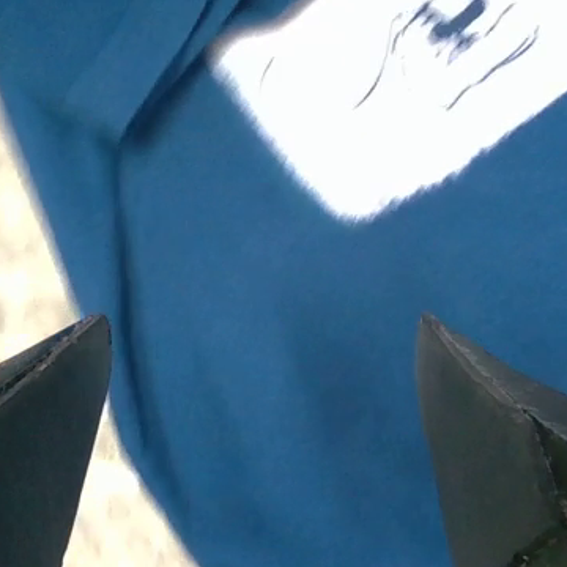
how far do the fingers have to go forward to get to the t-shirt @ (474, 104)
Give it in inches.
3.9 inches.
What is the lateral distance, with direction, from the gripper tips to the t-shirt @ (474, 104) (inches)?
2.8 inches to the right.
